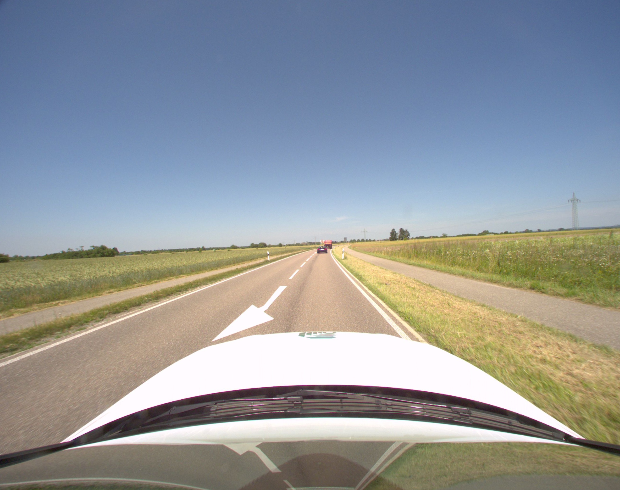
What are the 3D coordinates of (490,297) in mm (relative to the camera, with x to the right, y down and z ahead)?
(5464, 1664, 7181)

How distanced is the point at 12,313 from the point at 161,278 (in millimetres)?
8223

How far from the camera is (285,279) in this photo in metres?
10.3

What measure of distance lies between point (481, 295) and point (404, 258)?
619 inches

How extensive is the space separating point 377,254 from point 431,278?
21.2 m

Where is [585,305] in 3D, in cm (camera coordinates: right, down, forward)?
(714, 160, 611)

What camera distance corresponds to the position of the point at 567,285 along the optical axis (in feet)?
25.3

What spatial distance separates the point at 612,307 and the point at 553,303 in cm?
105

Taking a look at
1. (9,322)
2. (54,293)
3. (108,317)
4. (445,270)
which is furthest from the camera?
(445,270)

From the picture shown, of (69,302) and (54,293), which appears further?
(54,293)

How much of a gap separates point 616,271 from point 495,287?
10.8 feet

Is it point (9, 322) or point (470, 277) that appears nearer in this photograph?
point (9, 322)

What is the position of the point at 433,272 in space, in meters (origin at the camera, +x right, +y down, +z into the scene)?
(7.01, 1.68, 13.66)

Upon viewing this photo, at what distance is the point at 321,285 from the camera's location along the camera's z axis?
8560 mm

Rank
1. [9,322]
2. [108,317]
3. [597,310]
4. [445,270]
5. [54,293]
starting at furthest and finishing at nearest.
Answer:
[445,270] → [54,293] → [9,322] → [597,310] → [108,317]

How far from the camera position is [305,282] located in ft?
31.0

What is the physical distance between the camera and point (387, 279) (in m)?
9.70

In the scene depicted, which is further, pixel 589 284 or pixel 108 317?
pixel 589 284

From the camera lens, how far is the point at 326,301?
6.12m

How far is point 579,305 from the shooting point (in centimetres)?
609

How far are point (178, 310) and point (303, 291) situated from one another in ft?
11.5

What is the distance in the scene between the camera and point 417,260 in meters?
20.0

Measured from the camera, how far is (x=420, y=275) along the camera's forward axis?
1250 centimetres
